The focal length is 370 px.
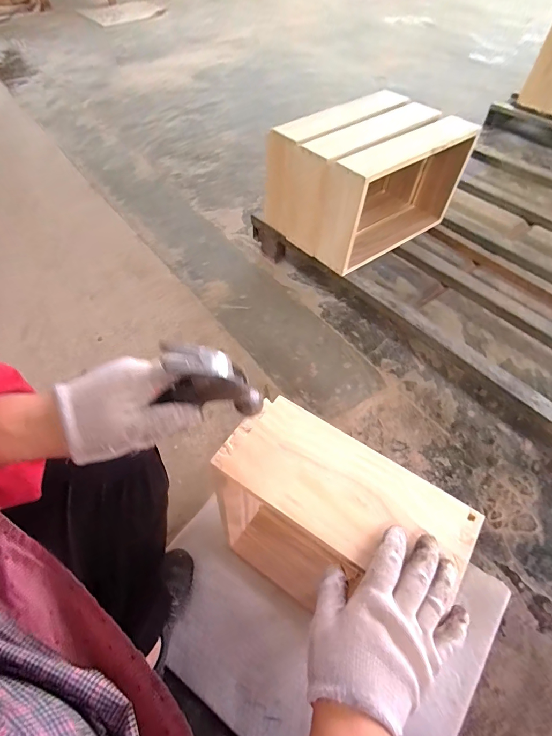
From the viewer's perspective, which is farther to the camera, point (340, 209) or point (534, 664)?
point (340, 209)

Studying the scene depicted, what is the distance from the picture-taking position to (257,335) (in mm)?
1104

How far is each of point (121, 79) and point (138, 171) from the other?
97.7 cm

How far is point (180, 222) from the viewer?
4.625ft

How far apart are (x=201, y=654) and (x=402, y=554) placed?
517 millimetres

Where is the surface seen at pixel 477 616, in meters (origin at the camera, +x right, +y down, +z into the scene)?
(0.379, 0.473, 0.684)

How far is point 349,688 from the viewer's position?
24.2 cm

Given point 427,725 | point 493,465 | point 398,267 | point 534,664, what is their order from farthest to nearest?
1. point 398,267
2. point 493,465
3. point 534,664
4. point 427,725

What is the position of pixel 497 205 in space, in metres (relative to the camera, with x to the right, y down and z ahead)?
(0.757, -0.549, 1.391)

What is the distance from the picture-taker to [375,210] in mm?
1277

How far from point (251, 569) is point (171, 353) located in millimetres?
632

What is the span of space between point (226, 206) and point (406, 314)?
927mm

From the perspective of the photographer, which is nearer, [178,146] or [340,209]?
[340,209]

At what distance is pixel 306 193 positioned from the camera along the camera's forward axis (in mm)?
1054

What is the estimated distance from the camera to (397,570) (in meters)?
0.308

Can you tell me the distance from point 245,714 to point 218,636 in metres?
0.123

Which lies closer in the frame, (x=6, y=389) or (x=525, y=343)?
(x=6, y=389)

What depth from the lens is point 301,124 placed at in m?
1.054

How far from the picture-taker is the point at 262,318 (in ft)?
3.768

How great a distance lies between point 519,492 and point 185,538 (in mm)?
743

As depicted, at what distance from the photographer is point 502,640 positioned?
679 mm

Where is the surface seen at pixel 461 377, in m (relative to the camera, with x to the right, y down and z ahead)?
(0.496, 0.033, 1.033)

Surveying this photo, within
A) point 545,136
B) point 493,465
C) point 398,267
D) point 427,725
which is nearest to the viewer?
point 427,725
